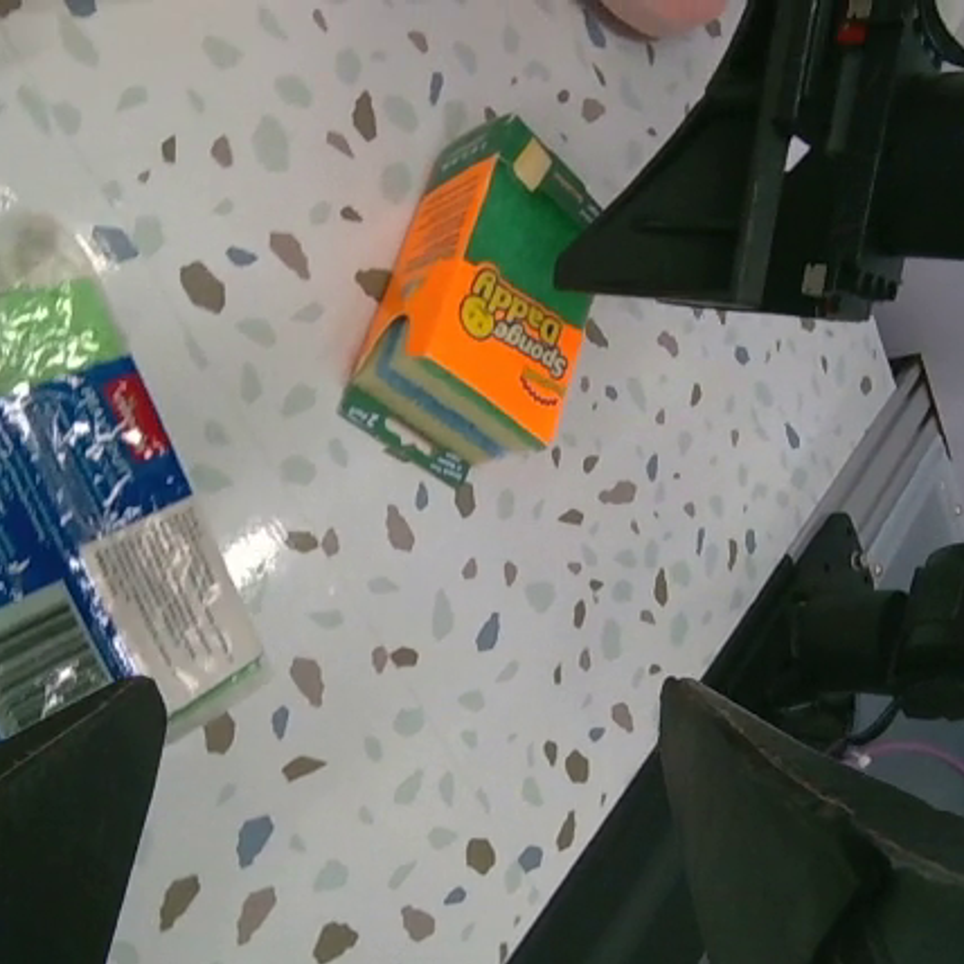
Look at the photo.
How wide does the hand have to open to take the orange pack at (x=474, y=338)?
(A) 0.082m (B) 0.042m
A
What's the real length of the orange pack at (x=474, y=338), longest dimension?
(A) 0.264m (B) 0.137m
B
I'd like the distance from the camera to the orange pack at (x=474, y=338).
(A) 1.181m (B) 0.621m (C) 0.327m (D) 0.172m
C
